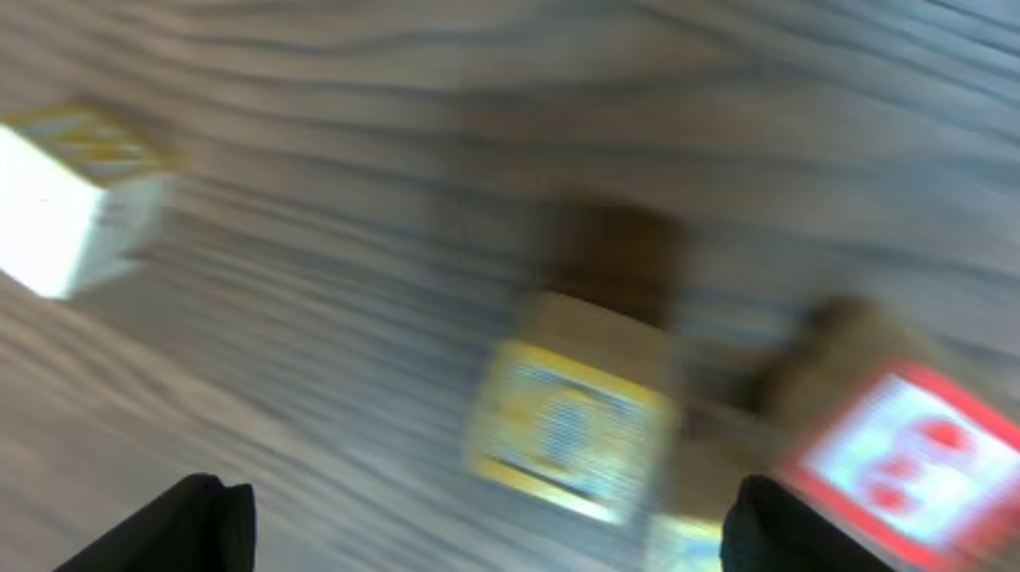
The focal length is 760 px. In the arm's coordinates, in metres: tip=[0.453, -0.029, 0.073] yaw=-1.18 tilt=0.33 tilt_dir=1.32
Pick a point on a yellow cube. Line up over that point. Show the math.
Yellow cube: at (573, 413)
Going straight down, the gripper lands at: (524, 373)
Gap right in the image ≈ 0.010 m
Gap up in the image ≈ -0.007 m
Image right, in the arm's axes = (cos(yaw), sin(yaw)) = (cos(-1.18), sin(-1.18)) = (0.381, -0.925)
Image up, in the arm's axes = (-sin(yaw), cos(yaw)) = (0.925, 0.381)
Move = gap right × image right + gap up × image up = 0.010 × (0.381, -0.925) + (-0.007) × (0.925, 0.381) = (-0.003, -0.012) m
Target = tip + move = (0.453, -0.029) + (-0.003, -0.012) = (0.450, -0.041) m
Length of the move = √((-0.003)² + (-0.012)²) = 0.012 m
Lined up before moving (within 0.02 m)? 0.012 < 0.02, so yes
